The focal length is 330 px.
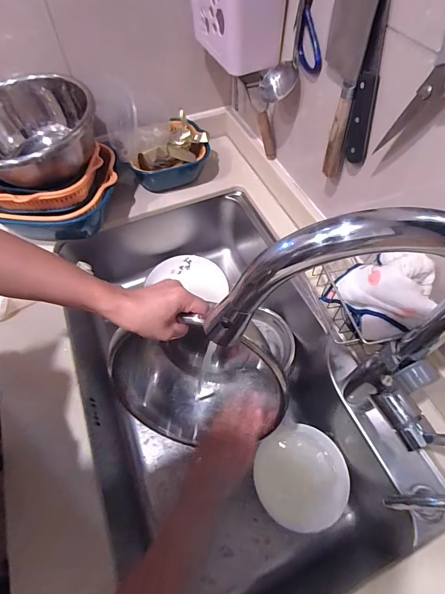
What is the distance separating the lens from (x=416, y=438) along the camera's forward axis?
1.366 ft

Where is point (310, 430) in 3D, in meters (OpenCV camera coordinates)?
(0.153, 0.230, 0.596)

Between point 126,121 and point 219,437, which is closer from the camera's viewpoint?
point 219,437

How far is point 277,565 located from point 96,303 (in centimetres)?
50.3

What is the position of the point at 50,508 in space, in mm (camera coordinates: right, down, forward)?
(-212, 258, 426)

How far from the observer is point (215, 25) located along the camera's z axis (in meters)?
0.525

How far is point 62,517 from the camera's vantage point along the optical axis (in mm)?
421

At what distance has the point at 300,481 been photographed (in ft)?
1.825

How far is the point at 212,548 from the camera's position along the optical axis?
0.566 metres

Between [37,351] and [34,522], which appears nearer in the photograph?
[34,522]

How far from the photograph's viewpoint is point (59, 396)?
1.627ft

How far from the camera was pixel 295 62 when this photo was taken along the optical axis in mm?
517

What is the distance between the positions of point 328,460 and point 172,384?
290 millimetres

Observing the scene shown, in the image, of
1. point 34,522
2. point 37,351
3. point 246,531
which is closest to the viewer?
point 34,522

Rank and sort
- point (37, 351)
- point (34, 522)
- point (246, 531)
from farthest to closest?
point (246, 531) → point (37, 351) → point (34, 522)

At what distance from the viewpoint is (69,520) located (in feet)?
1.377

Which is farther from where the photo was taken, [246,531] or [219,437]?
[246,531]

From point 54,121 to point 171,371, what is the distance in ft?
1.647

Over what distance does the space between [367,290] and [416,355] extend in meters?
0.089

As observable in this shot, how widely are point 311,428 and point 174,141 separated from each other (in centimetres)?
60.9

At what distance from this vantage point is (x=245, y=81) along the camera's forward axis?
591mm

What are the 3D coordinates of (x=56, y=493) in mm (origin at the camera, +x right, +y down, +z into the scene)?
(-211, 247, 437)

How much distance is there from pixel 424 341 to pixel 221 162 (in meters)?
0.613
